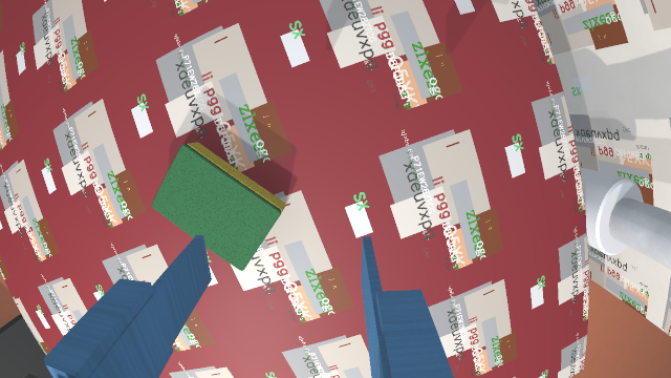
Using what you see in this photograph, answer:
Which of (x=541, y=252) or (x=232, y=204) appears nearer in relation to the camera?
(x=232, y=204)

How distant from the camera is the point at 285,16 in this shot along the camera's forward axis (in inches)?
10.11

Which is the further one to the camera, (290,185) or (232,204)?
(290,185)

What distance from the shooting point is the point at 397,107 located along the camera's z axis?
27.3cm

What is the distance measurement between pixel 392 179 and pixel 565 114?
0.637 feet

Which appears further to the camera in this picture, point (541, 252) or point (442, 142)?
point (541, 252)

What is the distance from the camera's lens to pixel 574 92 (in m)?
0.43

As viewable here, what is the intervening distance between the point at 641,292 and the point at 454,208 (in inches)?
16.97

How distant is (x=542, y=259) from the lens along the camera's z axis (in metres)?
0.30

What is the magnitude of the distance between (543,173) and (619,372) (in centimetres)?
242.8

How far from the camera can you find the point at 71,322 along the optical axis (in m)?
0.32

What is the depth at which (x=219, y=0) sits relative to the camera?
0.25 metres

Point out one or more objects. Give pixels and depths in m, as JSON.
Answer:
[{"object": "sponge", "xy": [217, 204], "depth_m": 0.256}]

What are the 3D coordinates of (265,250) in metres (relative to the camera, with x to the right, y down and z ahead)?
(-0.064, 0.057, 0.297)

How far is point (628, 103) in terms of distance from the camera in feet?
1.03

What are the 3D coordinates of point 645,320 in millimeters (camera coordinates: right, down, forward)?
(1994, 847, 1339)

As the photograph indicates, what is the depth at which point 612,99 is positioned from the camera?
1.126ft

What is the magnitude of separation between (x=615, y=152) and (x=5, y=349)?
251.1 cm
